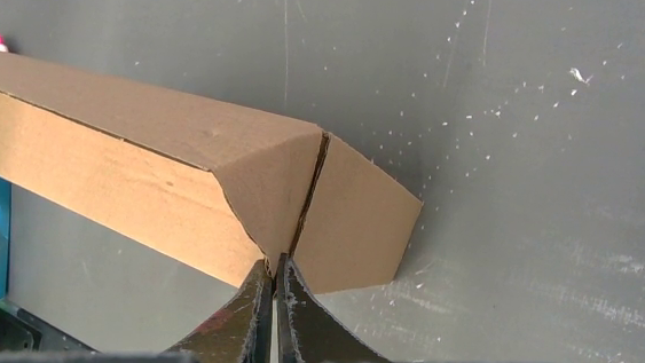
To get my fingers lined up with the cardboard seen at [191, 188], which way and how far do I move sideways?
Left: 0.031 m
